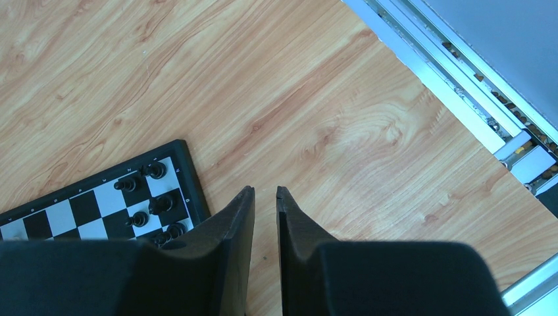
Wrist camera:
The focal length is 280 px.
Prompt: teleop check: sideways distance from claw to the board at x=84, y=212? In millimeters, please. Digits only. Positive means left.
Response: +200

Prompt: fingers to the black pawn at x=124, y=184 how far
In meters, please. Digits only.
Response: 0.193

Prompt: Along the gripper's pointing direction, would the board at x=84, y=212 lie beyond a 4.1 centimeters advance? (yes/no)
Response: yes

